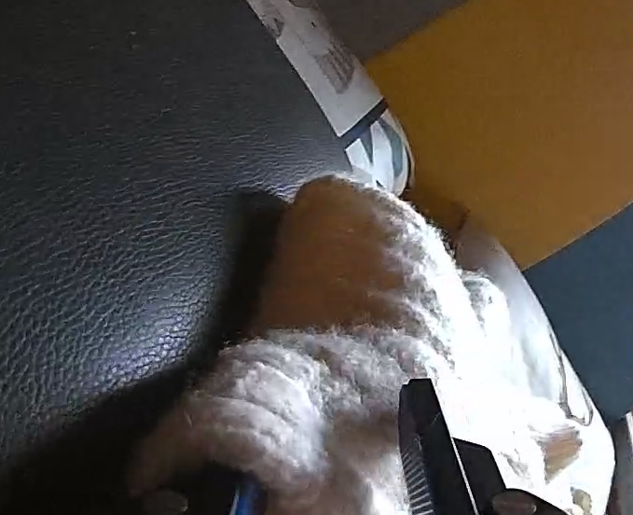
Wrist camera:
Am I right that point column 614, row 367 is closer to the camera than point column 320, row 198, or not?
no
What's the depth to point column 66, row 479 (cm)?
Roughly 9.3 cm.
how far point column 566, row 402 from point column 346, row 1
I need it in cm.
Approximately 62.4 cm.
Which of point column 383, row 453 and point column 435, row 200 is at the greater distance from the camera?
It's point column 435, row 200.
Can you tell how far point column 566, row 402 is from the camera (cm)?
Point column 566, row 402 sits about 70.4 cm away.
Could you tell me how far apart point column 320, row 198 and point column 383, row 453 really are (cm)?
About 9.2 cm.
